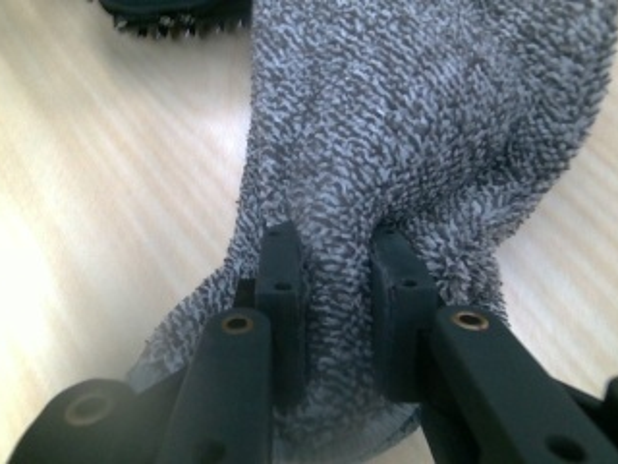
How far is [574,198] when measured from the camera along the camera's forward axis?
132mm

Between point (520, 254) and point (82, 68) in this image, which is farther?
point (82, 68)

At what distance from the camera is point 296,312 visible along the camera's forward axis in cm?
6.7

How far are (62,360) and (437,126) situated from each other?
133 millimetres

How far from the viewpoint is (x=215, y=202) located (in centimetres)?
14.1

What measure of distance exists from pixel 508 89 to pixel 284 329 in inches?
2.72

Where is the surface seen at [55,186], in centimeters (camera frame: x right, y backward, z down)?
(-9.2, -14.7, -1.6)

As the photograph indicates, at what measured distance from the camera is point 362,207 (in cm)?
7.9

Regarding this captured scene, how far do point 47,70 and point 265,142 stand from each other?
0.124 m

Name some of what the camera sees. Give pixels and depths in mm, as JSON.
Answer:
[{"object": "grey fuzzy knitted cloth", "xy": [423, 136], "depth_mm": 82}]

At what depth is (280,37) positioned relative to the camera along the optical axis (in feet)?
0.299

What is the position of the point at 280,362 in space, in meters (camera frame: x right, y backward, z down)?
(-0.005, -0.070, 0.022)

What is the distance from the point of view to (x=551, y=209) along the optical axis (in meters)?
0.132

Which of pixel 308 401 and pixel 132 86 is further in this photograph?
pixel 132 86

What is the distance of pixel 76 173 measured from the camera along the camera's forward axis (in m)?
0.148

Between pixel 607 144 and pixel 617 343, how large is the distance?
61 mm

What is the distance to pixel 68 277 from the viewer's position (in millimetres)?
139

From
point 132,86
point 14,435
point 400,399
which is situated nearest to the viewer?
point 400,399
